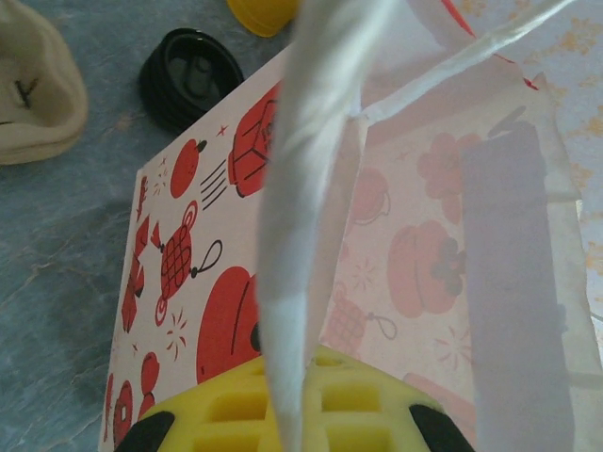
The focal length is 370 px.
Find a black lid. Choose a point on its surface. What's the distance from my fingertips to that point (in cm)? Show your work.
Where the fingertips would meet: pixel (301, 363), depth ≈ 9.4 cm
Black lid: pixel (191, 71), depth ≈ 35.5 cm
Forward = object depth − fingertip depth = 35.5 − 9.4 = 26.1 cm
Right of the fingertips ≈ -10.2 cm
Down from the fingertips ≈ -18.5 cm
Distance = √(forward² + right² + down²) = √(26.1² + (-10.2)² + (-18.5)²) = 33.6 cm
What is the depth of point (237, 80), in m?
0.37
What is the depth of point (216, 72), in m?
0.37
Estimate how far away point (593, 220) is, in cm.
60.9
